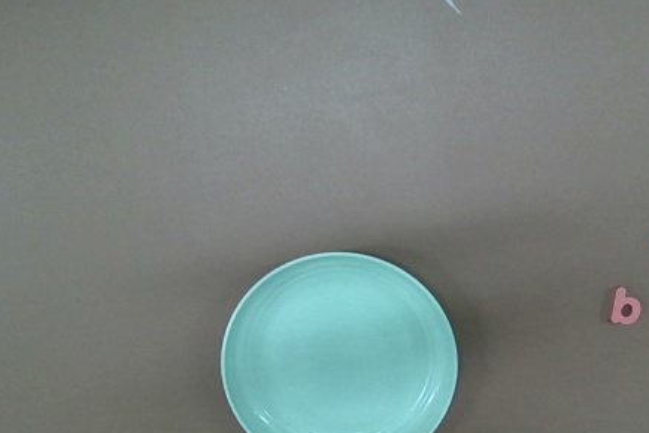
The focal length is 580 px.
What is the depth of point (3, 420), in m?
0.513
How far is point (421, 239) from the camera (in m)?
0.490
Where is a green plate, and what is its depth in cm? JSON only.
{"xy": [339, 348], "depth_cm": 50.3}
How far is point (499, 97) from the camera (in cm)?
46.8
